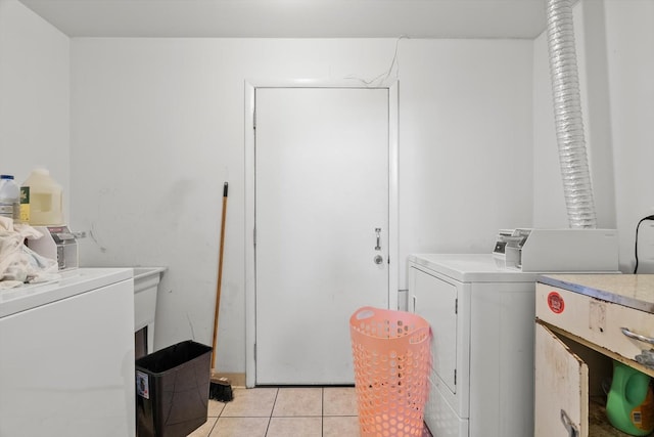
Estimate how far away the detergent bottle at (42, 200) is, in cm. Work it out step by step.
Edges: (42, 168), (42, 226)
Actual span ≈ 22.8 cm
Span in the image = 226 - 168 = 58 px
Focal length ≈ 320 px
Distance = focal length × actual span / span in the image = 320 × 22.8 / 58 = 125.8 cm
